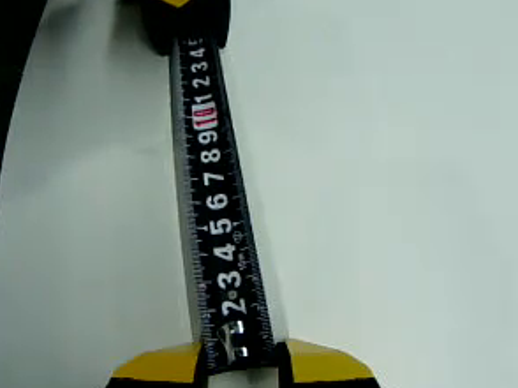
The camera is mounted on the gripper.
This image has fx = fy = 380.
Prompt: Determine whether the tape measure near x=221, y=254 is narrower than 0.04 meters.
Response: Yes.

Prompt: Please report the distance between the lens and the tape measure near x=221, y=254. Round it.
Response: ~5 inches.

